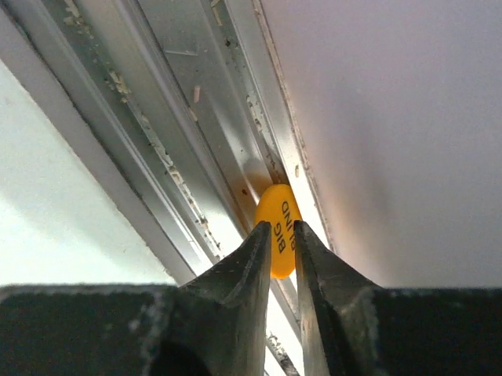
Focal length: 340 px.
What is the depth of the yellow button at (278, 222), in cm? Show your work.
Actual size ≈ 4.2 cm
Opposite edges: (268, 188), (293, 269)
Apparent size = √((293 − 268)² + (269 − 188)²) = 85 px
Distance from the camera = focal length × actual size ÷ apparent size = 340 × 4.2 ÷ 85 = 16.8 cm
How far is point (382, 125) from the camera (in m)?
0.15
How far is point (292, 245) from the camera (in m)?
0.17
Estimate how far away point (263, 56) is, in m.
0.14
